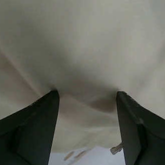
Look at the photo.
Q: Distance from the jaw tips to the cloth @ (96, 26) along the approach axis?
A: 2.1 cm
